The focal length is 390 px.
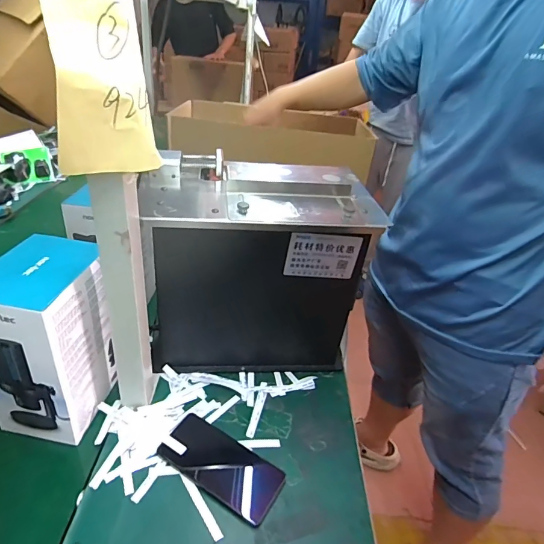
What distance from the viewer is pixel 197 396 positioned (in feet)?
1.996

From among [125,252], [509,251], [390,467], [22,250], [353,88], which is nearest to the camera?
[125,252]

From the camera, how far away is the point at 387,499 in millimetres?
1420

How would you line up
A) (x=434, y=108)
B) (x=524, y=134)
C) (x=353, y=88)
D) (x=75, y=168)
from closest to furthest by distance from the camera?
(x=75, y=168)
(x=524, y=134)
(x=434, y=108)
(x=353, y=88)

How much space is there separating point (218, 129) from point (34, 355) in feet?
2.277

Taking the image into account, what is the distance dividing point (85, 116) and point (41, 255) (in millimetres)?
252

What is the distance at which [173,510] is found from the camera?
1.556 feet

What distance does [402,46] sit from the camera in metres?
0.842

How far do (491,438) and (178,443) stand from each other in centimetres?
69.5

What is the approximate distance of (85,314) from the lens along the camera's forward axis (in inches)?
19.30

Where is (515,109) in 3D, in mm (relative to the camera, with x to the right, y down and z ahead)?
(348, -233, 573)

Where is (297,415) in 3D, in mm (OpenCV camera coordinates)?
(37, 217, 603)

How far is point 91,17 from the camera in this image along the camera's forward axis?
28.8cm

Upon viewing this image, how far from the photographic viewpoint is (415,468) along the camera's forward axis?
55.73 inches

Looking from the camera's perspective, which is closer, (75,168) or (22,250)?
(75,168)

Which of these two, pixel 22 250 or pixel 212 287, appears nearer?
pixel 22 250

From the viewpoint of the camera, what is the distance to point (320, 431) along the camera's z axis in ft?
1.924

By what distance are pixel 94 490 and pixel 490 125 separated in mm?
750

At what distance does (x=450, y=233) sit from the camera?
0.715m

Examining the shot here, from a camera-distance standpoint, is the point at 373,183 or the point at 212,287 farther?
the point at 373,183

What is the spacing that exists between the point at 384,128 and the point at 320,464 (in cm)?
160.4

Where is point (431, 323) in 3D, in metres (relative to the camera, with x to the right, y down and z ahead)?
(0.310, 0.101, 0.791)

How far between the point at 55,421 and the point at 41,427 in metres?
0.025
